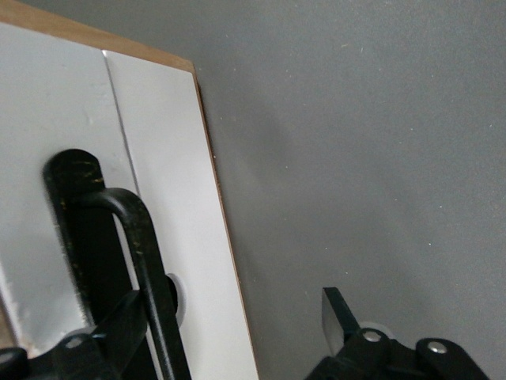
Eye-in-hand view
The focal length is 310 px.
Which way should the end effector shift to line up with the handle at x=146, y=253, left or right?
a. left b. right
a.
